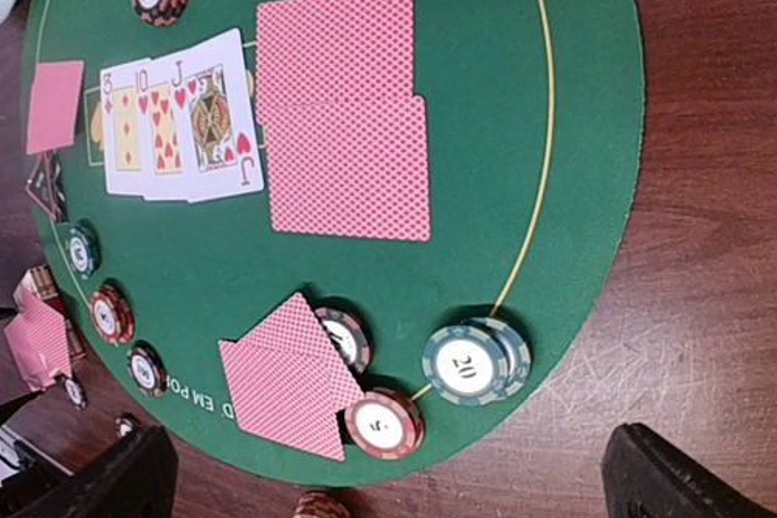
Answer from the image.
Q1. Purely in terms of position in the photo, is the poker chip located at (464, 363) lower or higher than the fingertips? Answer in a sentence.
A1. In the photo, the poker chip located at (464, 363) appears higher than the fingertips.

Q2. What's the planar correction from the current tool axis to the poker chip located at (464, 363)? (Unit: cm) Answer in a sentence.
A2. It's 3.4 centimeters right and 7.1 centimeters down in the gripper's frame.

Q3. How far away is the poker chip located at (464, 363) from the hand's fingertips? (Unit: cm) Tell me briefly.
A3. Estimated at 13.3 centimeters.

